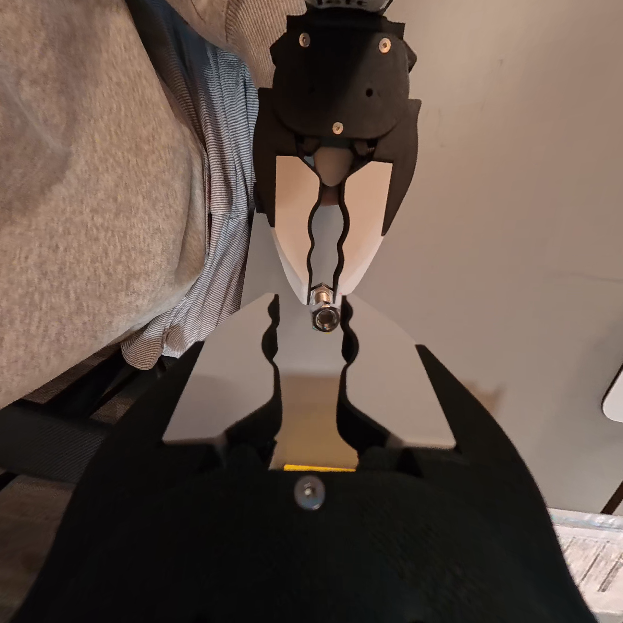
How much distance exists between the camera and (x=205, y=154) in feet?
0.996

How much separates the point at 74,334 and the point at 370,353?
0.688ft

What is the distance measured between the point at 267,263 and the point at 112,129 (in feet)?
0.578

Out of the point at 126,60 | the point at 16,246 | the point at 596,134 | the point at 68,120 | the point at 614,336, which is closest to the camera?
the point at 16,246

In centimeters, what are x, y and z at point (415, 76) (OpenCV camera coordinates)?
(9.7, -22.1, 24.5)

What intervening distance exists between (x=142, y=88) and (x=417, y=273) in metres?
0.323

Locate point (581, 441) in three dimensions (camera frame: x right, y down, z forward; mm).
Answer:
(373, 180, 361)

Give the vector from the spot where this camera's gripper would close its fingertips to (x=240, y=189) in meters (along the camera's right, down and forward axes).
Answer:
(-0.095, -0.156, 0.206)

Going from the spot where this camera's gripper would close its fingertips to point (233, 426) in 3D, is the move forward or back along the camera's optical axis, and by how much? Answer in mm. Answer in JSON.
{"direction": "back", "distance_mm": 79}

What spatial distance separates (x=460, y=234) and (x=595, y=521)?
50.5 cm

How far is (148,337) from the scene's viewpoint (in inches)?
14.59

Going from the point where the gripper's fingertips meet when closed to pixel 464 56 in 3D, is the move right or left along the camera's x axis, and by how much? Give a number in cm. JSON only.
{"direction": "right", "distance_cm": 14.1}

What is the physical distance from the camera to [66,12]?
0.616ft

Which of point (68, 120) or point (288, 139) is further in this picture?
point (68, 120)

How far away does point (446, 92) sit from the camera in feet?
0.817

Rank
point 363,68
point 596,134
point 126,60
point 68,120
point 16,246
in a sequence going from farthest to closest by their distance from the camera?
1. point 596,134
2. point 126,60
3. point 68,120
4. point 16,246
5. point 363,68

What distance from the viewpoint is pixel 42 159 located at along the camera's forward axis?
0.190 m

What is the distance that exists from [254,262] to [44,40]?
21.0 cm

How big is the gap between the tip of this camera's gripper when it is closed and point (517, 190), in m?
0.278

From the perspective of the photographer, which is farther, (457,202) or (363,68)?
(457,202)

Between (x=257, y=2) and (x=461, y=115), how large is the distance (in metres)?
0.200

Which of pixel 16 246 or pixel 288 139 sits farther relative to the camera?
pixel 16 246

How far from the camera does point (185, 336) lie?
401 millimetres

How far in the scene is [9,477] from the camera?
2.092 feet

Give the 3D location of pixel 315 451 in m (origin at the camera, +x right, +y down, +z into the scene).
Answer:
(0.006, 0.198, 0.369)

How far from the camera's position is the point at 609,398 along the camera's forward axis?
1.111 ft

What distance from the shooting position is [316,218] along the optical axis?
0.927ft
